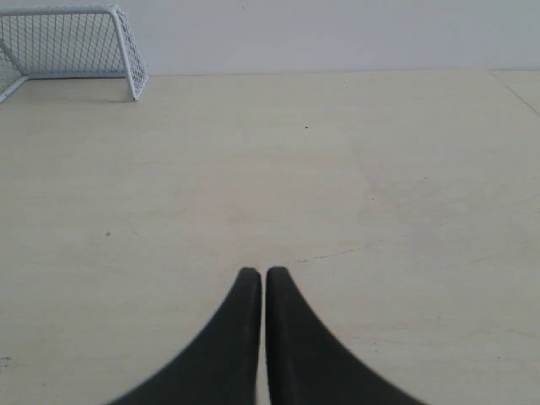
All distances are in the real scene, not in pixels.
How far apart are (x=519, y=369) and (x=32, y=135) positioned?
0.549 meters

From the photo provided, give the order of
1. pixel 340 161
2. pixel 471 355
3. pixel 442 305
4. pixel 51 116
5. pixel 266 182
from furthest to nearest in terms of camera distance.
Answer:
pixel 51 116
pixel 340 161
pixel 266 182
pixel 442 305
pixel 471 355

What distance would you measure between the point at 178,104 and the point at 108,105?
9.7 cm

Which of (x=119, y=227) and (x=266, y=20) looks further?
(x=266, y=20)

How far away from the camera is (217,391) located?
61 mm

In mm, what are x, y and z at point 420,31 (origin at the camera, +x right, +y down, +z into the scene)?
(222, -224, 612)

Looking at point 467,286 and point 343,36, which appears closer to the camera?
point 467,286

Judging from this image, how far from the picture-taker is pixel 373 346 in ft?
0.943

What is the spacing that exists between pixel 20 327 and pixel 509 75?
69.7 cm

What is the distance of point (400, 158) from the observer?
18.38 inches

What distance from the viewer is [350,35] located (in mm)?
615

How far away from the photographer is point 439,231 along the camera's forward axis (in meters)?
0.374

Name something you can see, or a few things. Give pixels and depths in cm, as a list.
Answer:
- goal [72,46]: 61.5 cm

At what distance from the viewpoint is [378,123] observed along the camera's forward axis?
0.529 meters

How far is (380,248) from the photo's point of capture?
35.9 centimetres

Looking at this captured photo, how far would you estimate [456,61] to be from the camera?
64.2 cm

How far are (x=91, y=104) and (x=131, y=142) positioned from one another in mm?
130

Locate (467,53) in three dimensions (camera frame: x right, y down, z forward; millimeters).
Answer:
(300, -198, 635)
